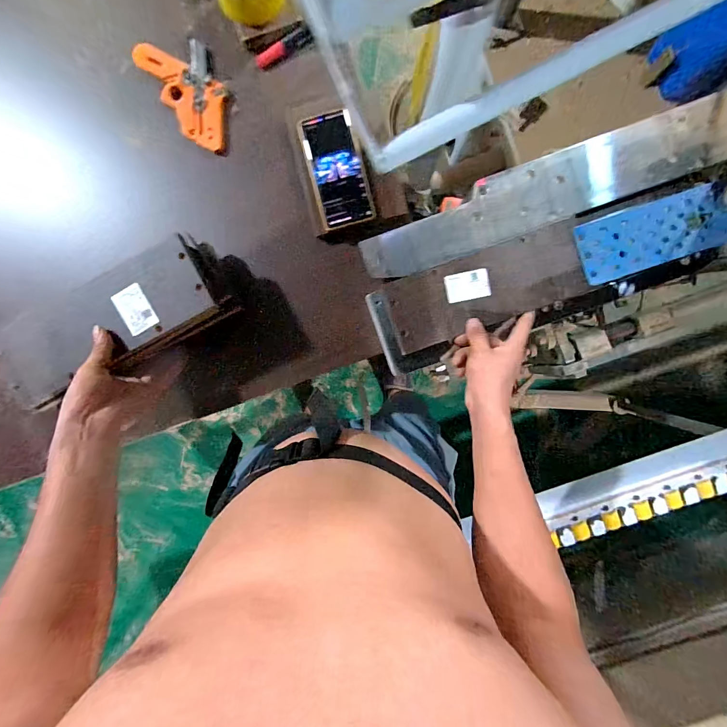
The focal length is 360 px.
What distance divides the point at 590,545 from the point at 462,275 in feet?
6.088

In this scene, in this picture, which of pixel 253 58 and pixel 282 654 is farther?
pixel 253 58

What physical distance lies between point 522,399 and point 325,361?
0.558m

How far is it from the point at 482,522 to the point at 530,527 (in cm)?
5.2

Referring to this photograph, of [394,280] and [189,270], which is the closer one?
[189,270]

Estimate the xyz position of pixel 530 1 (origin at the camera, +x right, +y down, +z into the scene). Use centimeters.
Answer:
(41.0, -88.7, 86.2)

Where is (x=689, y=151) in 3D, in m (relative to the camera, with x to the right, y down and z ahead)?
(0.467, -0.304, 0.509)

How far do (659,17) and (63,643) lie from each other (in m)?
0.737

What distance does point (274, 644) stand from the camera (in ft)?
0.764

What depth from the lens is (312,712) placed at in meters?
0.194

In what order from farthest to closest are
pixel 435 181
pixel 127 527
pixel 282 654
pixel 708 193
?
1. pixel 127 527
2. pixel 435 181
3. pixel 708 193
4. pixel 282 654

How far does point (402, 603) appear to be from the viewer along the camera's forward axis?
263mm

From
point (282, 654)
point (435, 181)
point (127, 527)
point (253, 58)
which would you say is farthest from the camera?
point (127, 527)

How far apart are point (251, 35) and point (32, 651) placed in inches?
30.90

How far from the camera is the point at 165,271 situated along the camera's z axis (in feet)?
1.575

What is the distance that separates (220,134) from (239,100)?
60mm

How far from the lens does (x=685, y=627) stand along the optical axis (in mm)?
1523

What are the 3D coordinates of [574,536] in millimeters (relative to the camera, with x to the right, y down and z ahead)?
(325, 265, 561)

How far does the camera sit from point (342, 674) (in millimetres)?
212

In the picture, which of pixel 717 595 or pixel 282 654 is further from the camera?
pixel 717 595

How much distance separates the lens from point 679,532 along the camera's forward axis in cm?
158.3

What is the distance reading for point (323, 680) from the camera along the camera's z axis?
210 mm

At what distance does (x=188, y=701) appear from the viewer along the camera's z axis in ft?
0.656
